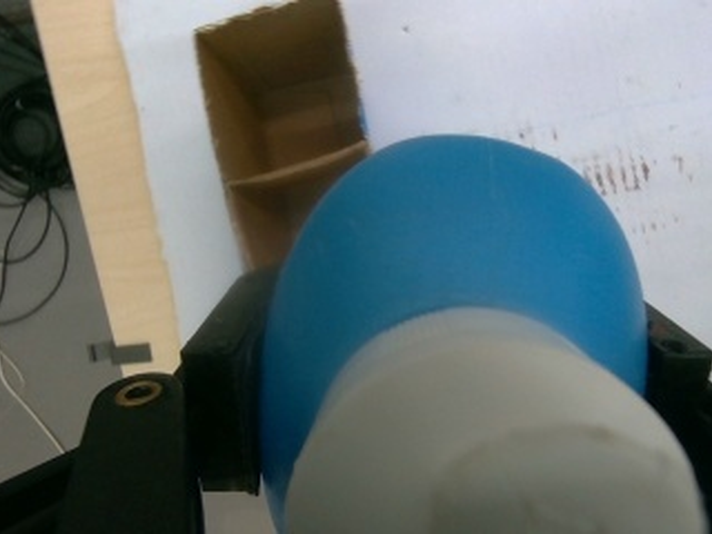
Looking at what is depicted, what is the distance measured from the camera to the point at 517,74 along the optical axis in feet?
1.493

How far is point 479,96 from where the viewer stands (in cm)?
46.0

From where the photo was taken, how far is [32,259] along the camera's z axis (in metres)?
1.216

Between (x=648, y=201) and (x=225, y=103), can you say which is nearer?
(x=225, y=103)

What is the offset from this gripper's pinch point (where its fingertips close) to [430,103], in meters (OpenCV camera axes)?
(0.058, -0.165, 0.350)

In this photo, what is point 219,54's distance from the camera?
349mm

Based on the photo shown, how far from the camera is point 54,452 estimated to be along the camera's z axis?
4.165 feet

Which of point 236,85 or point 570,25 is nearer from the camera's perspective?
point 236,85

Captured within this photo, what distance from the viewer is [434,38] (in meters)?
0.457

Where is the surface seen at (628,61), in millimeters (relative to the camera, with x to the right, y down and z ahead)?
(259, -196, 446)

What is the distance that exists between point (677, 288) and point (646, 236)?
0.061 metres

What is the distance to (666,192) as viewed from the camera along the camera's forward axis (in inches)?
17.96

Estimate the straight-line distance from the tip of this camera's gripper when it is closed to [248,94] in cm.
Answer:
38.2

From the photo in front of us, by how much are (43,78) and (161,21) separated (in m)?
0.840

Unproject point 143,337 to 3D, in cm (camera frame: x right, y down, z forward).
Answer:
(-22.9, 7.6, 53.0)

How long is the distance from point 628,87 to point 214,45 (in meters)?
0.375

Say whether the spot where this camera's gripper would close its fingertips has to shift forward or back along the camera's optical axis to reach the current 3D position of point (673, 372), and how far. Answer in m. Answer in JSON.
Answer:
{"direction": "back", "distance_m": 0.040}

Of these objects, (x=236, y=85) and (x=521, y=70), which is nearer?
(x=236, y=85)

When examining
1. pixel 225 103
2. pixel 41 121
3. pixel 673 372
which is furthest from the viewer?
pixel 41 121

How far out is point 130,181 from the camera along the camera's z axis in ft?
1.674

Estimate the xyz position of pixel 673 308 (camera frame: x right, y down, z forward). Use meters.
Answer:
(0.317, 0.041, 0.467)

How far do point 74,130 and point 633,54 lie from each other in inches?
22.15

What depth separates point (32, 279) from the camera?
1223 millimetres

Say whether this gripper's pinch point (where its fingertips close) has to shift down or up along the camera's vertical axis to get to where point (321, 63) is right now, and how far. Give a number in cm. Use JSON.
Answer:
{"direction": "up", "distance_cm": 18.5}

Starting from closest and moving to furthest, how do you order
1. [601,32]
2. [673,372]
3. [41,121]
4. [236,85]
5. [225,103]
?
[673,372] → [225,103] → [236,85] → [601,32] → [41,121]

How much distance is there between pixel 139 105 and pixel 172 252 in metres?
0.151

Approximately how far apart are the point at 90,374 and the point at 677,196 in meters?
1.304
